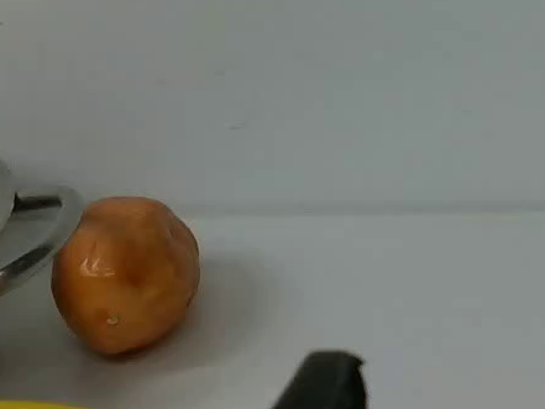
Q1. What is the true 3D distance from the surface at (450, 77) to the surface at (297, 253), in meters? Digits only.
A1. 0.120

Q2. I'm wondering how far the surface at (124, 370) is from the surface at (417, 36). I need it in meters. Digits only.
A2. 0.218

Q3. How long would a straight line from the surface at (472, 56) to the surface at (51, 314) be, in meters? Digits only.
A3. 0.240

